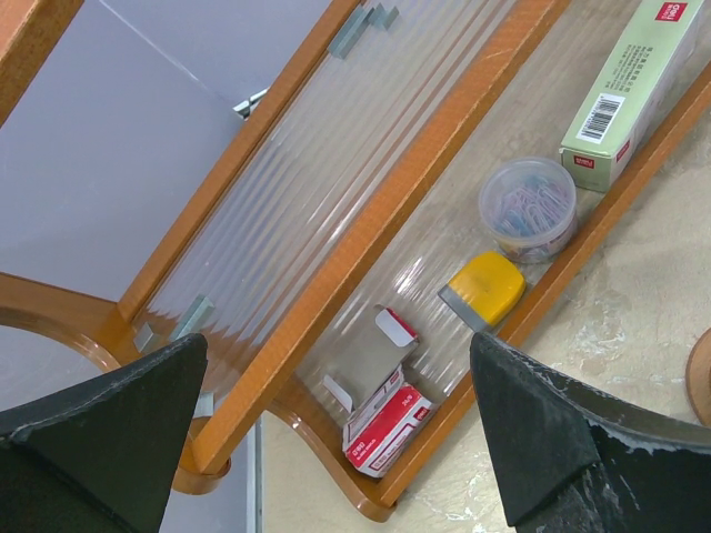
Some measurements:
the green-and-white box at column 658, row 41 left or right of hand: right
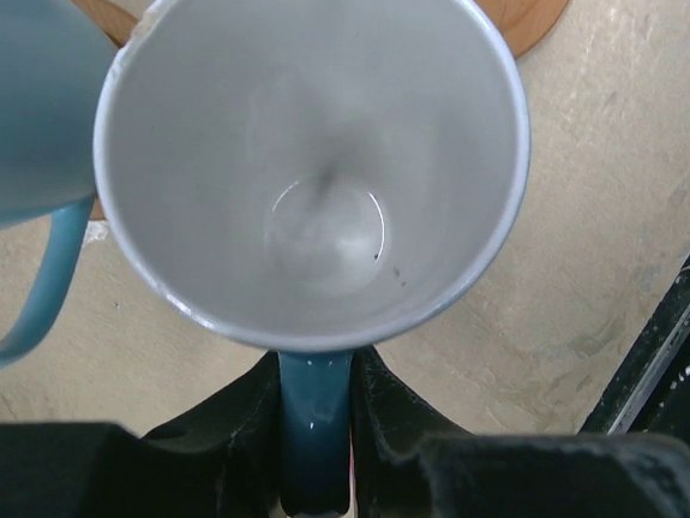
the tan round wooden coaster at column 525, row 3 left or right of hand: right
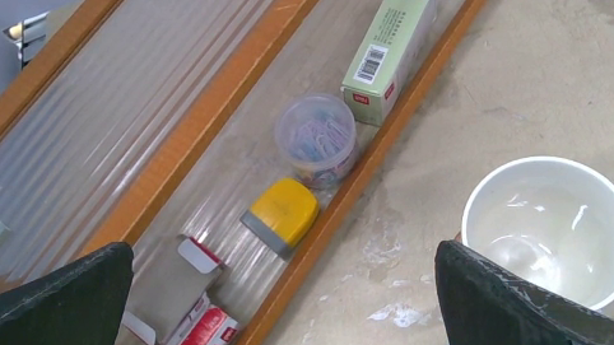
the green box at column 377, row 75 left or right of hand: right
